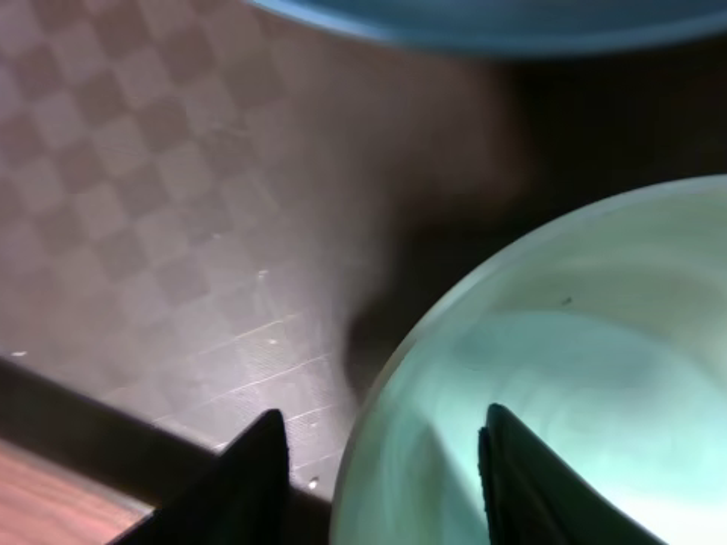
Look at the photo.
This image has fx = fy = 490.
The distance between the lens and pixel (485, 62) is 11.2 cm.
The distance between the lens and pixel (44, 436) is 13.2 cm.
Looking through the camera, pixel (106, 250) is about 12.8 cm away.
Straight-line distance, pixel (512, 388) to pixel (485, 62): 7.6 cm.
